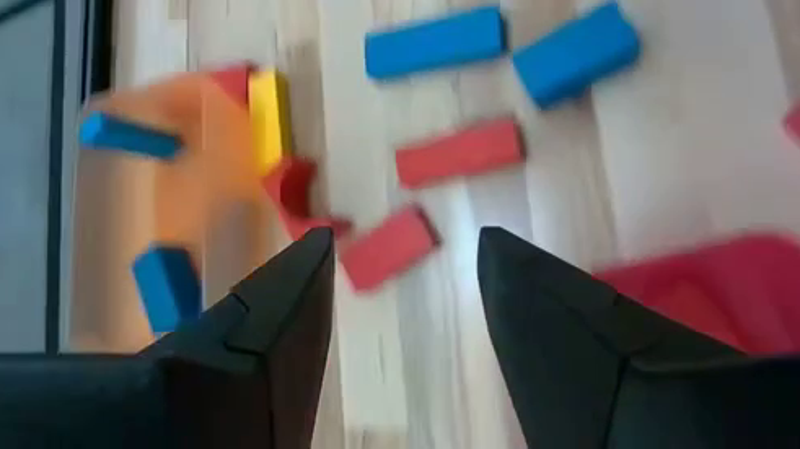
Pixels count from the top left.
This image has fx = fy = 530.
> With the red block @ column 481, row 148 as the goal, is the required motion of the yellow block @ column 268, row 85 to the left or to the right in the image?
right
> Pretend the robot grabs the yellow block @ column 268, row 85 and brings it to the blue block @ column 452, row 41. Does the gripper carry it left or right in the frame?
right
> Is the red block @ column 481, row 148 more than 0.054 meters wide?
no
> Based on the image, is the blue block @ column 452, row 41 less than 0.054 meters across?
yes
> is the red block @ column 481, row 148 down or up from the blue block @ column 452, row 41 in the photo? one word answer
down
